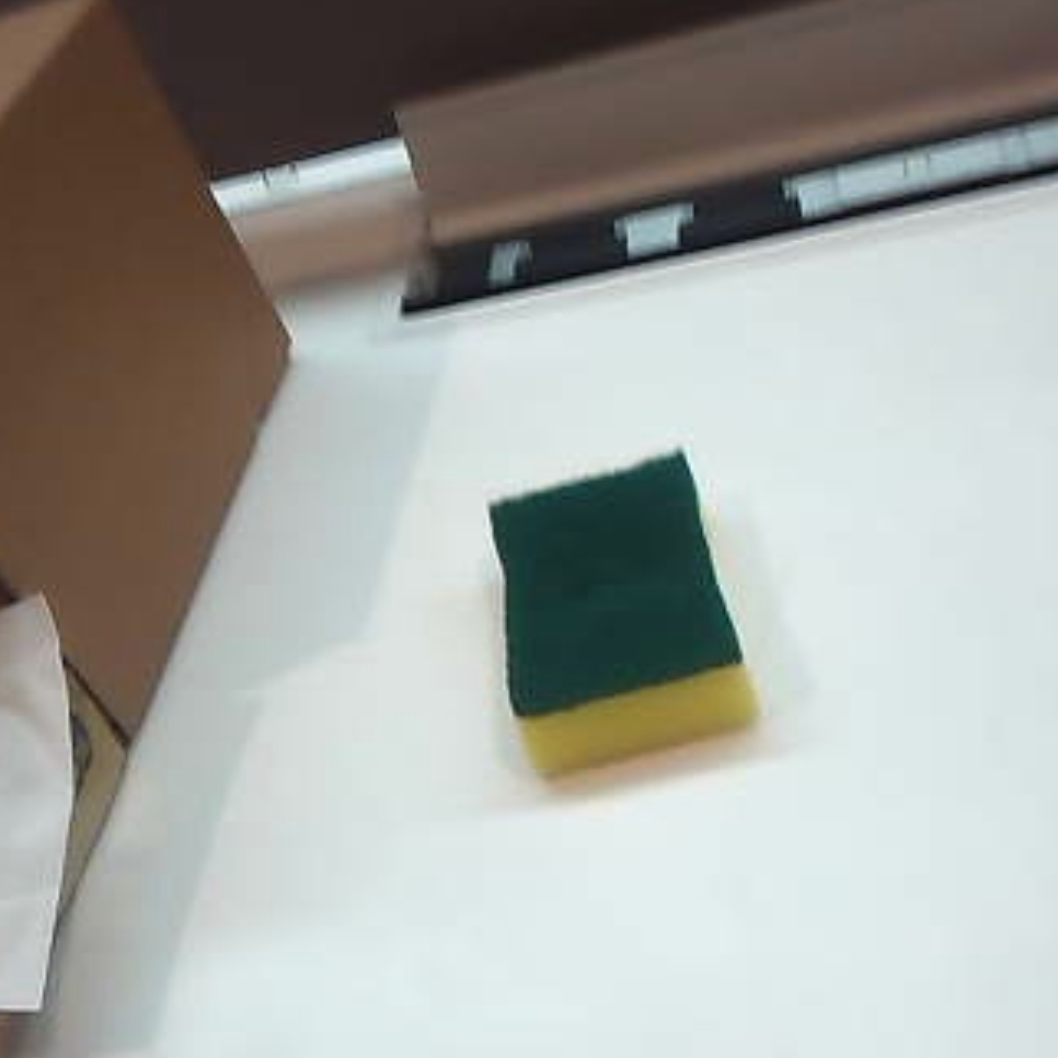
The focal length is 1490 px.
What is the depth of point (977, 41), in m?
0.655
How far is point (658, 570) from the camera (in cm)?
46.3
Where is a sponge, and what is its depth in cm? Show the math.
Location: (625, 662)
Opposite edges: (508, 644), (718, 587)
Size in pixels = √((718 - 508)² + (644 - 587)²) = 218 px
Physical size ≈ 6.6 cm
Depth = focal length · physical size / size in pixels = 1490 · 6.6 / 218 = 45.1 cm
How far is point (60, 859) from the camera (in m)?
0.434
